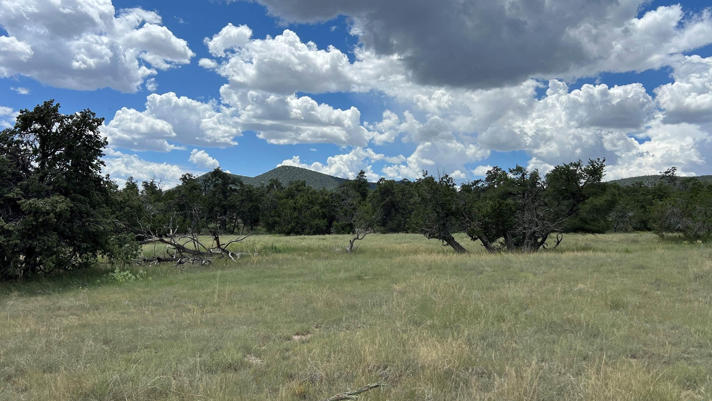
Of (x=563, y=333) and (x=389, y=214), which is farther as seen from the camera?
(x=389, y=214)

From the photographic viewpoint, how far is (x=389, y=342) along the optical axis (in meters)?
6.65

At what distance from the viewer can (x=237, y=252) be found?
2273 cm

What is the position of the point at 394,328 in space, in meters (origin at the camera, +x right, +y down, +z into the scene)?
(0.78, 2.57, 7.78)

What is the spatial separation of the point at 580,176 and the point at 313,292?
25.6 m

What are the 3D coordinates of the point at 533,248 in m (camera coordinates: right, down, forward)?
(10.82, 2.91, 23.30)

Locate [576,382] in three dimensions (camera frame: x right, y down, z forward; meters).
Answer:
(2.91, 2.40, 5.01)

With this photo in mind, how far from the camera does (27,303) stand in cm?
1092

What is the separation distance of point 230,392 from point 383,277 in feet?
32.6

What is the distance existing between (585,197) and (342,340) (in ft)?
95.9

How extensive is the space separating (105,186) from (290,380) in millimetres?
14733

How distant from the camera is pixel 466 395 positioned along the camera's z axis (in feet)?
15.8

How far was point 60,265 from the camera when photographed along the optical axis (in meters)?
14.0

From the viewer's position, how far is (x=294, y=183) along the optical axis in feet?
248

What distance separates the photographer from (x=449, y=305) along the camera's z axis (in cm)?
927

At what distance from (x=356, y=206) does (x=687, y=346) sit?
56.5 m

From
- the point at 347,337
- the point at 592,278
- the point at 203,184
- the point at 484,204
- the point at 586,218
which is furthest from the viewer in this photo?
the point at 203,184

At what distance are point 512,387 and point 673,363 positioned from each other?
3.03 metres

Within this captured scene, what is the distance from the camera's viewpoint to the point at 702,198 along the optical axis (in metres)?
26.5

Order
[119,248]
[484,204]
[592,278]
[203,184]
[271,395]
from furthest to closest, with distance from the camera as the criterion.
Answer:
1. [203,184]
2. [484,204]
3. [119,248]
4. [592,278]
5. [271,395]

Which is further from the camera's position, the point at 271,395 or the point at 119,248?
the point at 119,248

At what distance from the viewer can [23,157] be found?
48.6 ft

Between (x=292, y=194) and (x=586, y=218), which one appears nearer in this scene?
(x=586, y=218)
